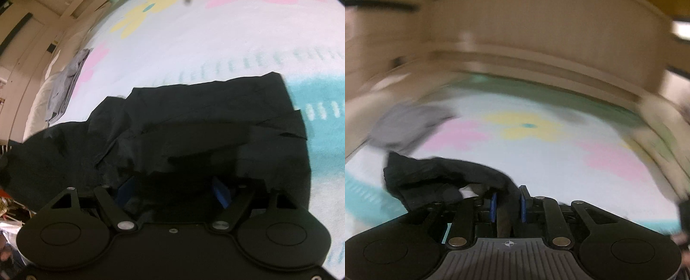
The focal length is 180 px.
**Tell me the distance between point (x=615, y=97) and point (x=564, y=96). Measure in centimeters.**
44.2 cm.

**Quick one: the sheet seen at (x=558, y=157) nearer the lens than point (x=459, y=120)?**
Yes.

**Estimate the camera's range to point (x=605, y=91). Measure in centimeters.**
119.4 cm.

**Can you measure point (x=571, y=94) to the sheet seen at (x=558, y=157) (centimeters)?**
82.3 cm.

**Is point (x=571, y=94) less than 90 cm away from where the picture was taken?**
No.

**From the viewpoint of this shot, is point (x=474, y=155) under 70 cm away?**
Yes.

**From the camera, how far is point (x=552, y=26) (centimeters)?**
101.1 cm.

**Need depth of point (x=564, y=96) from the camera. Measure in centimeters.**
117.1 cm.

